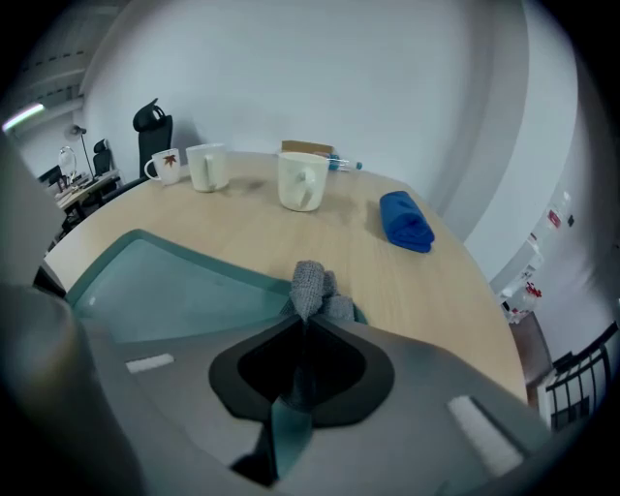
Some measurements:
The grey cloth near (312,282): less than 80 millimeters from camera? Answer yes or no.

no

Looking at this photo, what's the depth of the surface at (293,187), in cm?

It's roughly 22.1 centimeters from the lens.

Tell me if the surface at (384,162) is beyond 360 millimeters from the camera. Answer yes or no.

yes

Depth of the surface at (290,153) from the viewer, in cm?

Maybe 23.3 centimeters.

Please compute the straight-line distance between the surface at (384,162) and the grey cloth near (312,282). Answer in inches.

About 30.2 inches apart.

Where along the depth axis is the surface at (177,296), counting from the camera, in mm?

Close to 108 millimeters.

